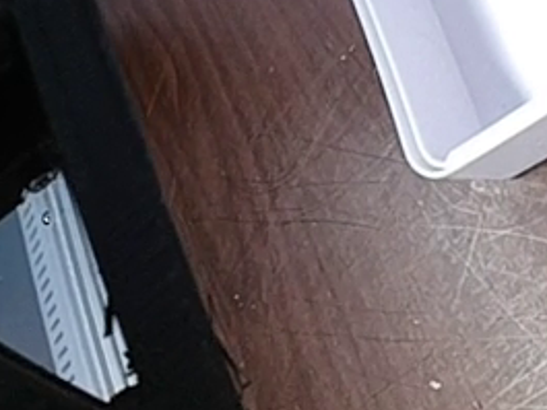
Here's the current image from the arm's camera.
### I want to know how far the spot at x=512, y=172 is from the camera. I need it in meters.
approx. 0.213 metres

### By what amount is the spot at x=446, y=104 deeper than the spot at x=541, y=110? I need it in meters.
approx. 0.048 metres

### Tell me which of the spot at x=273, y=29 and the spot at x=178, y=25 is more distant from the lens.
the spot at x=178, y=25

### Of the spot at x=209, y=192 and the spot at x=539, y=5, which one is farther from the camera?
the spot at x=209, y=192

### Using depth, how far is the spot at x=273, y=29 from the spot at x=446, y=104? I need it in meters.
approx. 0.120 metres

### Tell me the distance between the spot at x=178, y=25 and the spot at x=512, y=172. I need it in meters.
approx. 0.222 metres

